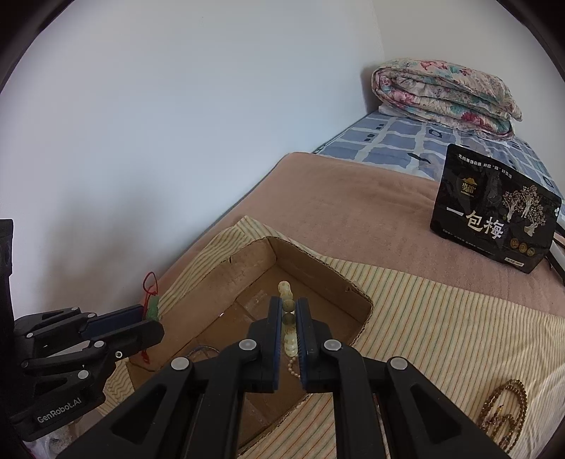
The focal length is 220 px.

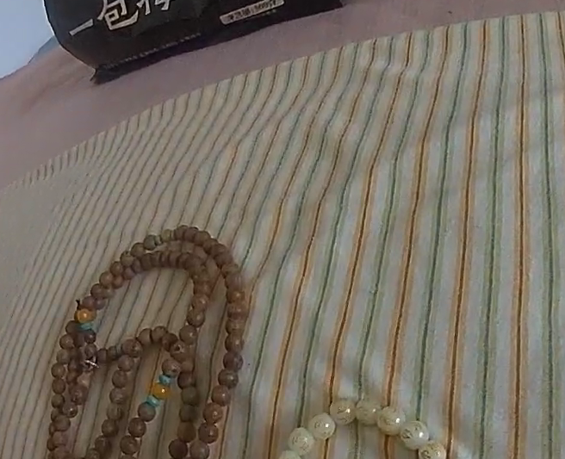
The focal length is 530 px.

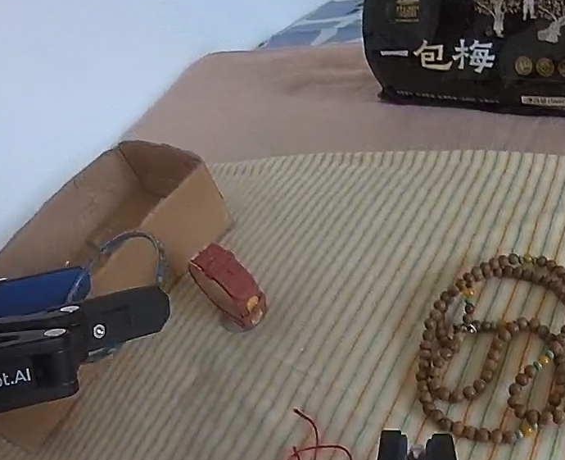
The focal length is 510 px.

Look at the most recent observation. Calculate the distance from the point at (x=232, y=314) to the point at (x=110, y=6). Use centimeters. 56.0 cm
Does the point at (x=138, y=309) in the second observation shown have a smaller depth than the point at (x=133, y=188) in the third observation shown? Yes
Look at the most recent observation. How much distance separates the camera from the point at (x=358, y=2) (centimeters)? 93.4 cm
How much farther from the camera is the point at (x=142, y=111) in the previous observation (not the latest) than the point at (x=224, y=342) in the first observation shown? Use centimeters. 9.8 cm
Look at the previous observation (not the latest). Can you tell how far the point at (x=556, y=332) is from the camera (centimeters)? 13.2 cm
